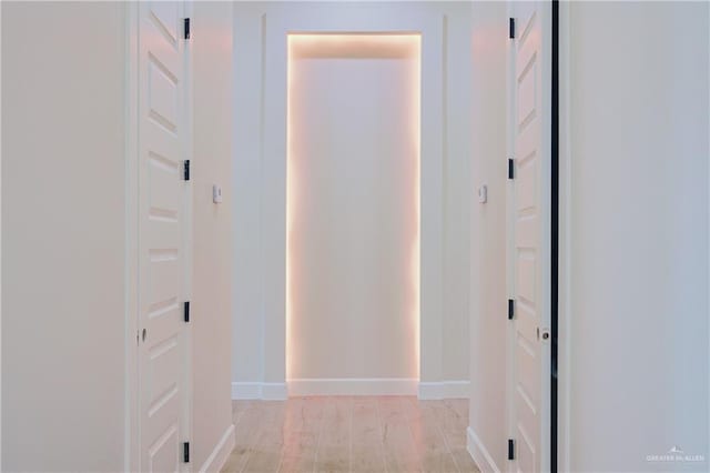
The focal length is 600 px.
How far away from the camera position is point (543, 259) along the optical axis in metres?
1.86

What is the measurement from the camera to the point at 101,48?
154 cm

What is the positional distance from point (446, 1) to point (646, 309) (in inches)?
135

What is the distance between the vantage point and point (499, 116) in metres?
2.57

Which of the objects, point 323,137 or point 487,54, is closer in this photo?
point 487,54

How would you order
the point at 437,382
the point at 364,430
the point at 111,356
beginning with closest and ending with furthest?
the point at 111,356 < the point at 364,430 < the point at 437,382

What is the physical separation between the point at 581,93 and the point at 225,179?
182cm

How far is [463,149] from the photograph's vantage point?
14.0 ft

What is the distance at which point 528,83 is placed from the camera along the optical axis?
208 cm

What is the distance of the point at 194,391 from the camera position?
2408 mm

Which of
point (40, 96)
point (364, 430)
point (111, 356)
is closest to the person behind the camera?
point (40, 96)

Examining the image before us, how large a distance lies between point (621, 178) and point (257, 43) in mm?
3340

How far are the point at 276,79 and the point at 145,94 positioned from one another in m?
2.41

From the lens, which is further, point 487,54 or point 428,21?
point 428,21

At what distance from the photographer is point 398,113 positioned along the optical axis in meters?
4.36

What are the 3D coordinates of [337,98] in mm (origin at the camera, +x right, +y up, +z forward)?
(-126, 1008, 4355)

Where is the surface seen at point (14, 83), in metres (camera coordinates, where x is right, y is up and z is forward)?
(-0.65, 0.29, 1.13)

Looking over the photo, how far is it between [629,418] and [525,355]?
710mm

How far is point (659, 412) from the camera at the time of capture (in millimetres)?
1277

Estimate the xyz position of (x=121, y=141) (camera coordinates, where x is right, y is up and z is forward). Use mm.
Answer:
(-653, 265, 1669)

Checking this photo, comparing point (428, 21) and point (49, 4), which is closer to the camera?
point (49, 4)

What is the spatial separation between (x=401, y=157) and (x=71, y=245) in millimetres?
3194

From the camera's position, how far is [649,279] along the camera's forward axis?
131 cm
